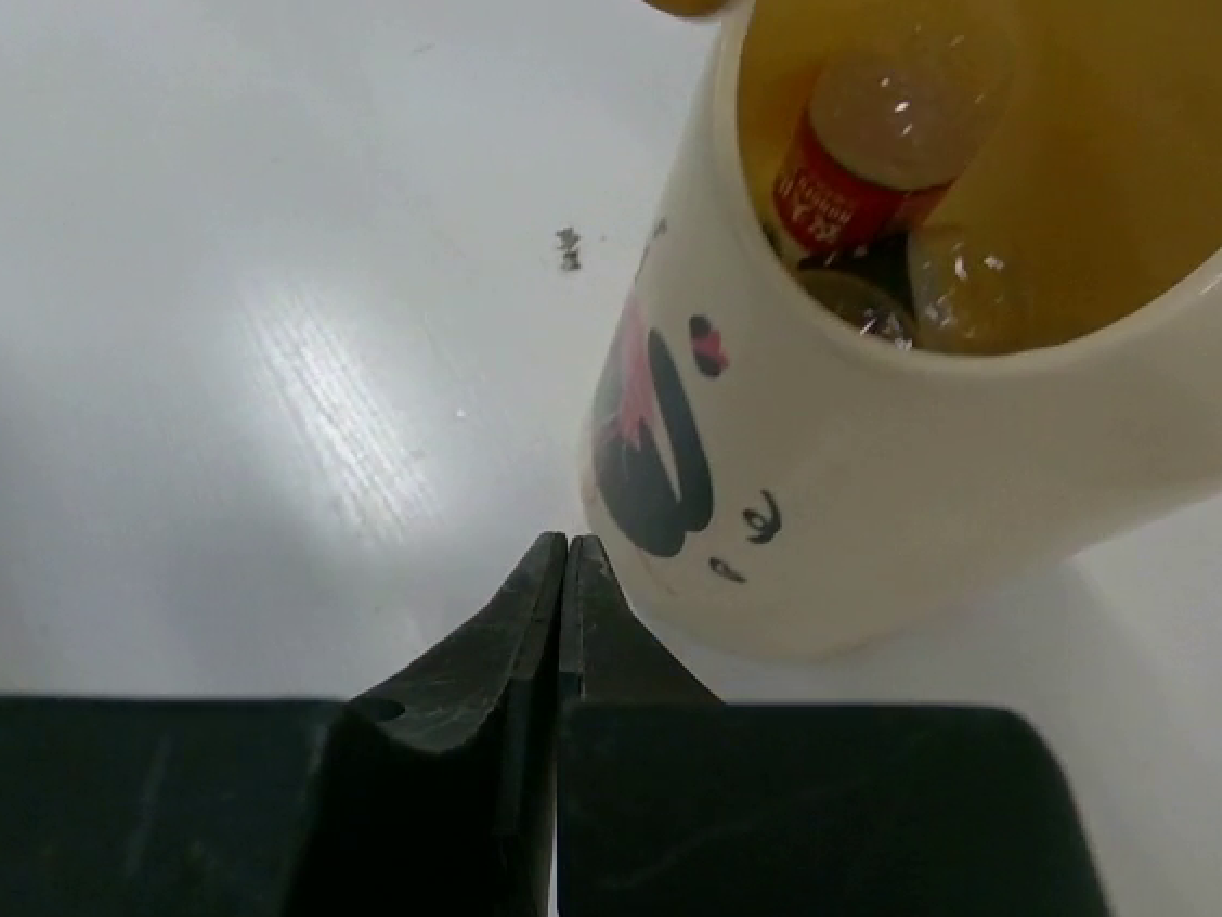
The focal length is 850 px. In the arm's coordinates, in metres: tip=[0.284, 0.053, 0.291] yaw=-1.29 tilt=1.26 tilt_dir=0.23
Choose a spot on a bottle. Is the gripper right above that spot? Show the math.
Bottle: at (908, 102)
Going straight down, the gripper lands at: (494, 705)
Offset right in the picture ≈ 0.113 m
Offset up in the picture ≈ 0.166 m
Picture right, in the arm's axes = (cos(yaw), sin(yaw)) = (cos(-1.29), sin(-1.29)) = (0.277, -0.961)
Picture up, in the arm's axes = (-sin(yaw), cos(yaw)) = (0.961, 0.277)
Move = offset right × picture right + offset up × picture up = 0.113 × (0.277, -0.961) + 0.166 × (0.961, 0.277) = (0.191, -0.063) m
New position = tip + move = (0.284, 0.053) + (0.191, -0.063) = (0.475, -0.010) m
Distance to move = √(0.191² + (-0.063)²) = 0.201 m
Lined up (within 0.02 m)? 0.201 ≥ 0.02, so no
